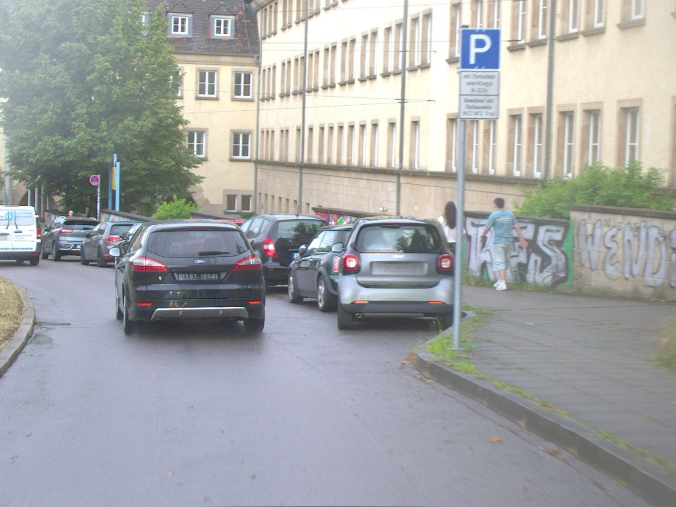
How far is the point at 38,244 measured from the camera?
144 ft

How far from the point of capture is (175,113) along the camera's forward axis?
66.4m

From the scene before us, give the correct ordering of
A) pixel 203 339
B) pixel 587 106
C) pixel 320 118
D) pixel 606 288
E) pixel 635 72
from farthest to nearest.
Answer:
1. pixel 320 118
2. pixel 587 106
3. pixel 635 72
4. pixel 606 288
5. pixel 203 339

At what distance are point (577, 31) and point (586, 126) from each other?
254 cm

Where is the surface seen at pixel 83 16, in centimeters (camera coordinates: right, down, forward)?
(-1224, -1131, 6928)

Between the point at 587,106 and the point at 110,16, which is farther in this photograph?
the point at 110,16

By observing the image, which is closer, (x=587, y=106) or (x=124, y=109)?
(x=587, y=106)

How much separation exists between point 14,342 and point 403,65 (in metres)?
42.6

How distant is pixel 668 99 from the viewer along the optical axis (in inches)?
1299

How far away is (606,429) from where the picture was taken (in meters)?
9.14

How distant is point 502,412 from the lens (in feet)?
36.1

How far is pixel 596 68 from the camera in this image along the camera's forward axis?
37.2 m

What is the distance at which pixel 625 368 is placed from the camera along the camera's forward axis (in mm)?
12706

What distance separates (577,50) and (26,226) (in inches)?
677

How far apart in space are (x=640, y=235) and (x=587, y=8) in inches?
618

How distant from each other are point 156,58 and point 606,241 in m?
44.0

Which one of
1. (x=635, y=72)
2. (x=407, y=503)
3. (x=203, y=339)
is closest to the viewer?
(x=407, y=503)

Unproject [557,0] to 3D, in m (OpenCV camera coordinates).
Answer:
(6.21, -7.13, 41.13)

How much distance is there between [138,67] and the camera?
68485 mm

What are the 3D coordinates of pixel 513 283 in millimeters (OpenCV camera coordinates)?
(3318, 558, 27424)

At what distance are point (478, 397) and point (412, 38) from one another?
46490mm

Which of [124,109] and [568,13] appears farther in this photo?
[124,109]

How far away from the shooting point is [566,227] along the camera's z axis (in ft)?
87.5
